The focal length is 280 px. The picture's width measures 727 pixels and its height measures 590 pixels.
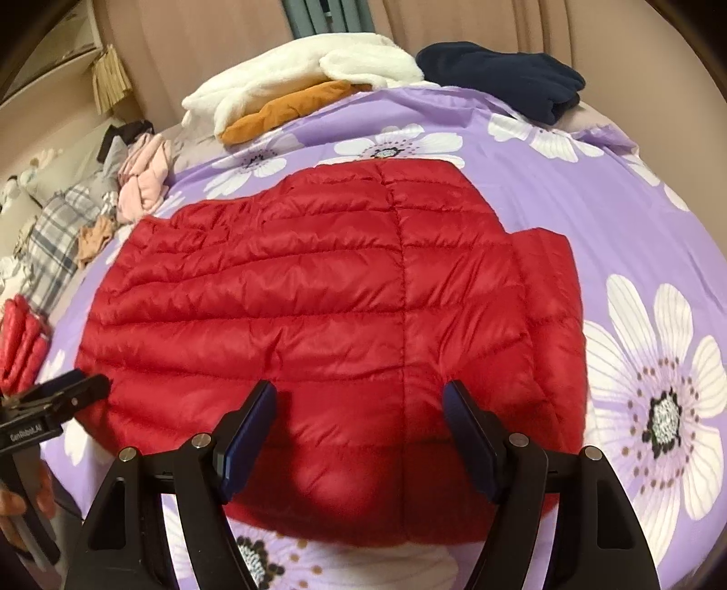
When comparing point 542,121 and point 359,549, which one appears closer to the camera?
point 359,549

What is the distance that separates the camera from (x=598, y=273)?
174mm

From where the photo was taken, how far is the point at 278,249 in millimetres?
153

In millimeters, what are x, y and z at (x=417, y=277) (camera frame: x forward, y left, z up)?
(136, -27, 18)

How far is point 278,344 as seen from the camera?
5.13 inches

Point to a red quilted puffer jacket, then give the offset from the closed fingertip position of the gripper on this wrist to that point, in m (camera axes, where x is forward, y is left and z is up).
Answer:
(327, 317), offset (0.005, 0.018, 0.034)

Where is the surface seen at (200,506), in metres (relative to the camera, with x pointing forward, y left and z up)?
(0.046, 0.038, -0.045)

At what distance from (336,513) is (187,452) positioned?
0.063 metres

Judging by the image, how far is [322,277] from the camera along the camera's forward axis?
0.138 m

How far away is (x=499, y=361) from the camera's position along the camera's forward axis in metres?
0.112

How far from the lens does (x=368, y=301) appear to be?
0.134 meters

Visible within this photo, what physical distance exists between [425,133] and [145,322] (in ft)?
1.569

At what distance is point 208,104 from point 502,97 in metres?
0.603

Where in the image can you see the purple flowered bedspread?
(613, 218)

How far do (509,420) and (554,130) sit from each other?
49.3cm

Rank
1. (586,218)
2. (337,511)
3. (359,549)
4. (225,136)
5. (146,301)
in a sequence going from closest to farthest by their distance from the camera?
(337,511) < (359,549) < (146,301) < (586,218) < (225,136)

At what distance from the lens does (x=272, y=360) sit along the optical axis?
0.424 ft

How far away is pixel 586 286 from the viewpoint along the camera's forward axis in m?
0.170

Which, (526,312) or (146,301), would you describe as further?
(146,301)
